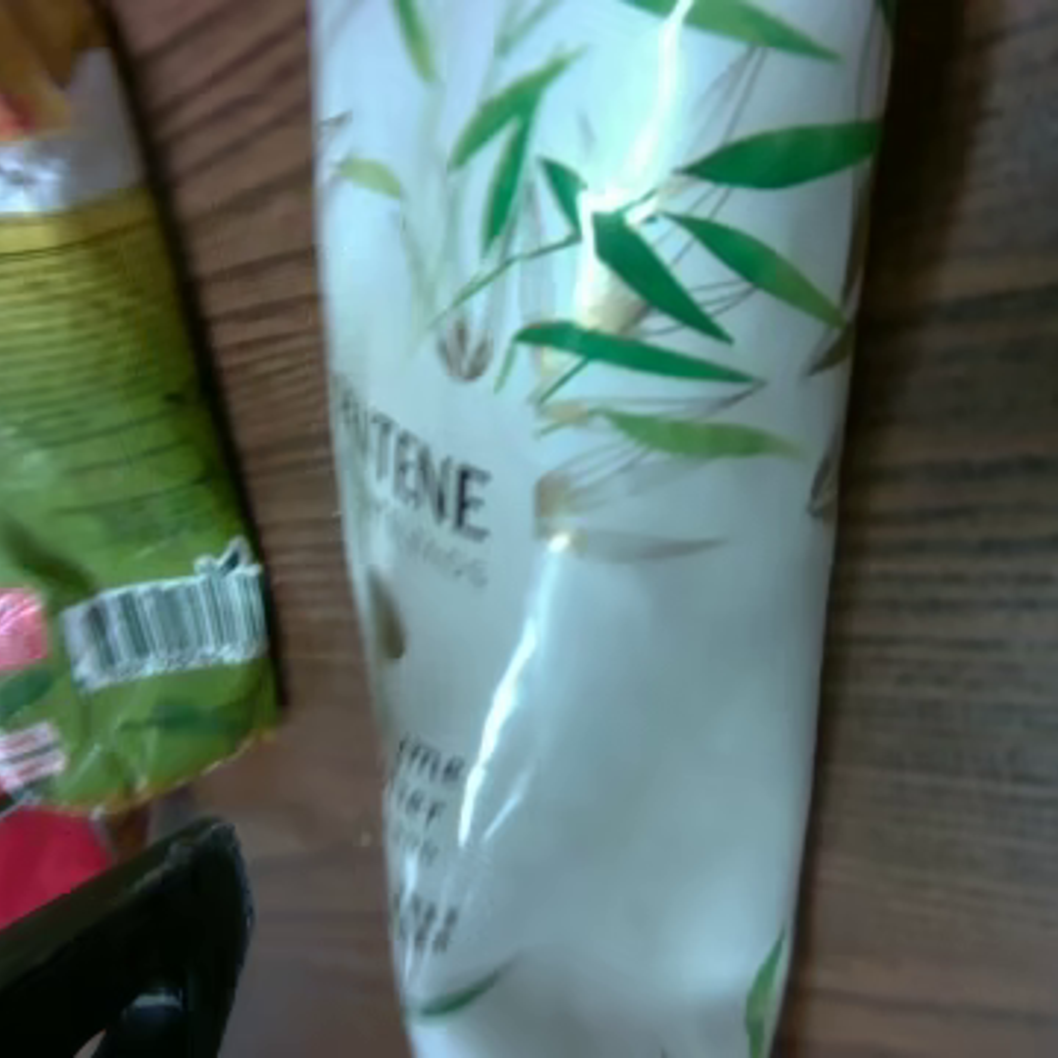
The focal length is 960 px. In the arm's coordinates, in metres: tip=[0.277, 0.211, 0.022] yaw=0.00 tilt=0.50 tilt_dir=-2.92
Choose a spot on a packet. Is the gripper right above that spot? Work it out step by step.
Packet: at (595, 157)
Going straight down, the gripper lands at: (684, 855)
Offset right in the image: about -0.005 m
Offset up in the image: about 0.067 m
Image right, in the arm's axes = (cos(yaw), sin(yaw)) = (cos(0.00), sin(0.00)) = (1.000, 0.000)
Image up, in the arm's axes = (-sin(yaw), cos(yaw)) = (0.000, 1.000)
Move = offset right * image right + offset up * image up = -0.005 * (1.000, 0.000) + 0.067 * (0.000, 1.000) = (-0.005, 0.067) m
New position = tip + move = (0.277, 0.211) + (-0.005, 0.067) = (0.272, 0.278) m
Length of the move = sqrt((-0.005)^2 + 0.067^2) = 0.067 m
Lined up (within 0.02 m)? 0.067 >= 0.02, so no
